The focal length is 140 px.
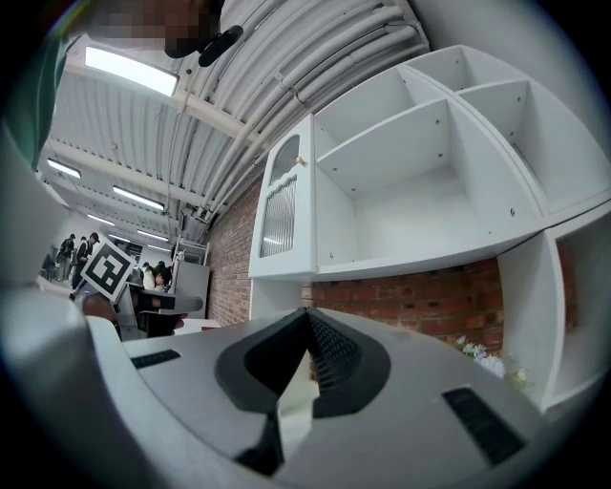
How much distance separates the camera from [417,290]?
1.291 feet

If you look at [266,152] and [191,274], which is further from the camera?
[191,274]

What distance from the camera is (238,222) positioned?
1.833 metres

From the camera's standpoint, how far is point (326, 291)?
638 mm

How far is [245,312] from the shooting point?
1.104 meters

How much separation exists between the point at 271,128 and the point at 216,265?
215.9 cm

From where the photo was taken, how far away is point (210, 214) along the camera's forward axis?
2.628m

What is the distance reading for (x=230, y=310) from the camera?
134.6 centimetres

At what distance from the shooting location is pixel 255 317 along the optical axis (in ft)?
1.488

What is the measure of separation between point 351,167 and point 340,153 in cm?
7.0

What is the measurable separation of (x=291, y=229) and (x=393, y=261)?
26.4cm

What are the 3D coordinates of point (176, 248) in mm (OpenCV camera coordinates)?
(-2737, 213, 2404)

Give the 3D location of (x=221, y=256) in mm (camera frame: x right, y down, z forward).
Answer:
(-1339, 278, 2043)

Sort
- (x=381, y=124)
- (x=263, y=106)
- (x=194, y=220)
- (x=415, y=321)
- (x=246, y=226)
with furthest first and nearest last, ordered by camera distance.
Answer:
(x=194, y=220) > (x=246, y=226) > (x=263, y=106) > (x=415, y=321) > (x=381, y=124)

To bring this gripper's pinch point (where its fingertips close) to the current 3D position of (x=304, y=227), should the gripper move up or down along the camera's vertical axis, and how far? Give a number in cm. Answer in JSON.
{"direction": "up", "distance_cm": 7.9}

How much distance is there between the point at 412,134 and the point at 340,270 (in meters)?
0.402

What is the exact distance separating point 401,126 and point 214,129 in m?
2.179

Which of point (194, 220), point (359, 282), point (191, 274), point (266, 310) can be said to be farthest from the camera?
point (194, 220)

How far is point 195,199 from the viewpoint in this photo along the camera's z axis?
2.651m

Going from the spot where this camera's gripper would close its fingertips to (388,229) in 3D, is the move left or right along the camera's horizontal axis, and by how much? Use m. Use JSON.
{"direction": "right", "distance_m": 0.285}

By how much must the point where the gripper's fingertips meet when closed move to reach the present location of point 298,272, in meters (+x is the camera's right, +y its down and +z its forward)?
(-0.013, 0.024, 0.213)

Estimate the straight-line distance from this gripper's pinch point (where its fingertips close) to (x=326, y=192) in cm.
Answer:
37.2

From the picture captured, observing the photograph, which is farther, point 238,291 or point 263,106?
point 238,291

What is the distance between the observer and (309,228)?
1.072 feet

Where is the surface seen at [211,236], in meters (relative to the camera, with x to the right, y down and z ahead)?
(-2.365, -0.055, 3.190)

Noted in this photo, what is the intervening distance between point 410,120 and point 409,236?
1.083 feet

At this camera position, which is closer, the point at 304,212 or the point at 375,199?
the point at 304,212
